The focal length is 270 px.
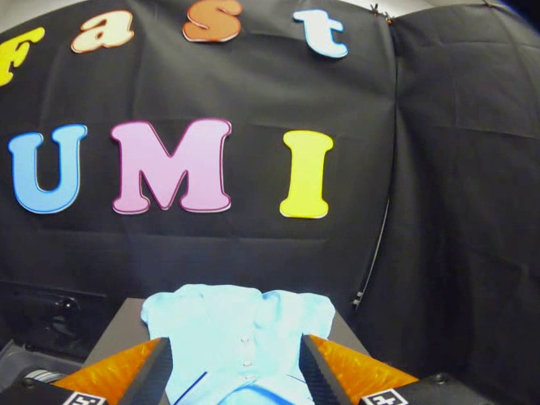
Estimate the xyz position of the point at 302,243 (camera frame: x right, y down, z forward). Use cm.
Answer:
(10.7, 15.2, 85.0)

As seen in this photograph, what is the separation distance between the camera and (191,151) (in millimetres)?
738

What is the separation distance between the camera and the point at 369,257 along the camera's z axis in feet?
3.03

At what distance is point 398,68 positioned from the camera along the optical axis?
0.77 metres

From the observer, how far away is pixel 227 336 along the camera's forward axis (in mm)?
297

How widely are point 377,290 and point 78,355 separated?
100.2cm

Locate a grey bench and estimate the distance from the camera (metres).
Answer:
(118, 331), 0.320 metres

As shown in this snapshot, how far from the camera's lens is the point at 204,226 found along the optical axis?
77.6 centimetres

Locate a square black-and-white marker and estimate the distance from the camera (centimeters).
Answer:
(84, 402), 4.4 centimeters

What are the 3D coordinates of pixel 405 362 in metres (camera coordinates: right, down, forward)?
(0.512, 0.624, 0.689)

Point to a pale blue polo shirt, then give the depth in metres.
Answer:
(241, 364), 0.240 metres

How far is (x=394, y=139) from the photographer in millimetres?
836

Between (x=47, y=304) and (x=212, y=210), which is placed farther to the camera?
(x=212, y=210)

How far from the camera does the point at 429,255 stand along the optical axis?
0.71m

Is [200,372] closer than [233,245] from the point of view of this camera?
Yes

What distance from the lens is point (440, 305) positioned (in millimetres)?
632

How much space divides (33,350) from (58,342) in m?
0.11

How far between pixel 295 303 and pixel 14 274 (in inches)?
40.88

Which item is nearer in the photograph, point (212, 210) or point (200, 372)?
point (200, 372)

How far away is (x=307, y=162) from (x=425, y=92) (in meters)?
0.50
